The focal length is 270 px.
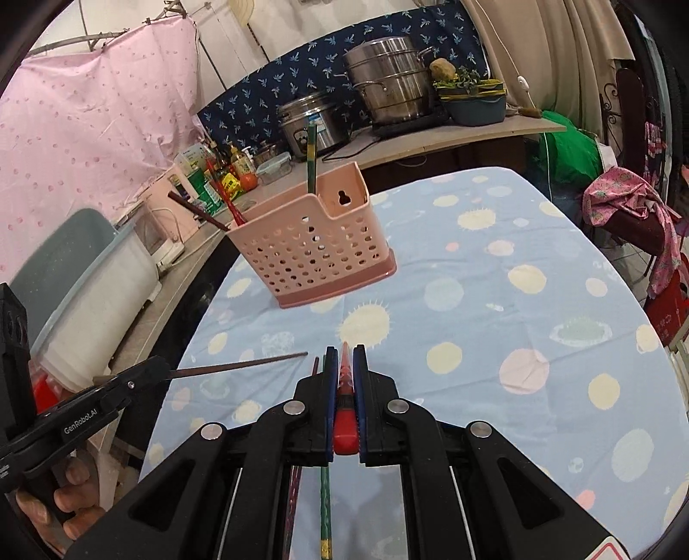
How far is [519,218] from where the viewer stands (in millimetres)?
324

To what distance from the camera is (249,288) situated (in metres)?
0.49

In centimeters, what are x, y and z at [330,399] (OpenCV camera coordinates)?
(-0.6, 3.8, 8.7)

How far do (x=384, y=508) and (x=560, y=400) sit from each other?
0.548 ft

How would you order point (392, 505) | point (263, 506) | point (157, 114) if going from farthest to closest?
point (157, 114)
point (392, 505)
point (263, 506)

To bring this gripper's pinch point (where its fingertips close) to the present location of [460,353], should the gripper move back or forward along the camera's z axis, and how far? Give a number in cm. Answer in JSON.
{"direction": "forward", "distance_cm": 10.2}

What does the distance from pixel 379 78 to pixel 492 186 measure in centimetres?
58.0

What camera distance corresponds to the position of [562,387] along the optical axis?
15.9cm

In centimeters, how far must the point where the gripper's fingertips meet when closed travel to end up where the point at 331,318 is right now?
21.1

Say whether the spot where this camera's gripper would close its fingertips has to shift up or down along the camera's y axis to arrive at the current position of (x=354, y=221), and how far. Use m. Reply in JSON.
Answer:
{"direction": "up", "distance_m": 0.115}

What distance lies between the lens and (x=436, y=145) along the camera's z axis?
2.055 feet

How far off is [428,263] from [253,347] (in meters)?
0.27

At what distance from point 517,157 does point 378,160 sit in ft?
1.66

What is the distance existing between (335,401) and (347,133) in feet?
3.67

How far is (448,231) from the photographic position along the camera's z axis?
0.37 meters

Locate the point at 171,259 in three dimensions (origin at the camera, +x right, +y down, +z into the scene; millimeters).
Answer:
(-498, -87, 641)

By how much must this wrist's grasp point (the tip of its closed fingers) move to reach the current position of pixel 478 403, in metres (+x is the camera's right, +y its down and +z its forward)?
(0.110, 0.059, 0.061)

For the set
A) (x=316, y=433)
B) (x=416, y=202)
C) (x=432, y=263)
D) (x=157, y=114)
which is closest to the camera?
(x=316, y=433)

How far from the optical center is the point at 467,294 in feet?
0.90

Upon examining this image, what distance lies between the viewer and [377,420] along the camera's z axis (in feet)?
0.25

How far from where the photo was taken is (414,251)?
1.199 ft

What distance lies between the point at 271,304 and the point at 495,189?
44.2 cm

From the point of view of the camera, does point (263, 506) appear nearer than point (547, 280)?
Yes

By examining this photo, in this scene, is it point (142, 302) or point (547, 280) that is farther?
point (142, 302)

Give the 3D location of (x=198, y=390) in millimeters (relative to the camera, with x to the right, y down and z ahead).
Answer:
(-222, 151, 338)

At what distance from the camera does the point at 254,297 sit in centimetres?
45.8
